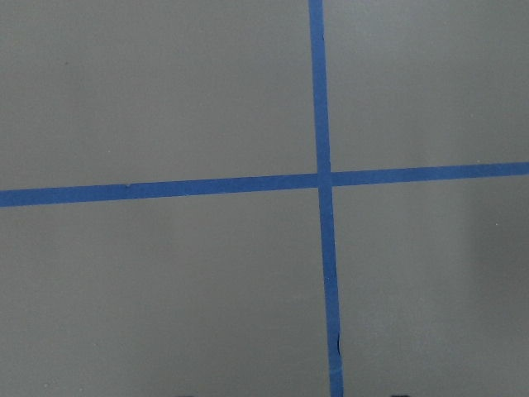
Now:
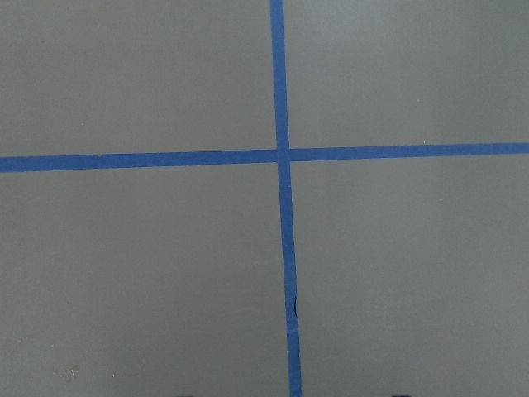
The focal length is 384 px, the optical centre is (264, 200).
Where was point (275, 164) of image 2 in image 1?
[316, 189]
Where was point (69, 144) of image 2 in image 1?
[95, 173]
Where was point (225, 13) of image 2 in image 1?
[260, 26]
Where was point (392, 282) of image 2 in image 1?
[443, 316]
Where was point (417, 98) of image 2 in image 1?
[470, 113]
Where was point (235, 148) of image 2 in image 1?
[273, 173]
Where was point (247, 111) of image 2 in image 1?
[285, 132]
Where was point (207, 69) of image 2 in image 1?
[242, 87]
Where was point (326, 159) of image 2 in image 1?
[371, 182]
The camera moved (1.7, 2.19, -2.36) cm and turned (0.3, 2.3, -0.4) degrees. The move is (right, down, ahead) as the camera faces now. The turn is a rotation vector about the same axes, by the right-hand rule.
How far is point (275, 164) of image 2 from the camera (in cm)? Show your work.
Match in image 1: (316, 189)
Lens distortion: small
Corrected for the turn = (316, 189) rotated by (-0.3, -2.3, 0.4) degrees = (300, 191)
Disparity in y = 191 - 164 = 27 px
Pixels from centre = 191 - 200 = -9 px
Depth = (focal length * move down - pixels from centre * move ahead) / disparity = (384 * 2.19 - (-9) * (-2.36)) / 27 = (840.96 - 21.24) / 27 = 819.72 / 27 = 30.4 cm
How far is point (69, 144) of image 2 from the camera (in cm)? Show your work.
Match in image 1: (95, 173)
Lens distortion: small
Corrected for the turn = (95, 173) rotated by (-0.3, -2.3, 0.4) degrees = (77, 173)
Disparity in y = 173 - 144 = 29 px
Pixels from centre = 173 - 200 = -27 px
Depth = (focal length * move down - pixels from centre * move ahead) / disparity = (384 * 2.19 - (-27) * (-2.36)) / 29 = (840.96 - 63.72) / 29 = 777.24 / 29 = 26.8 cm
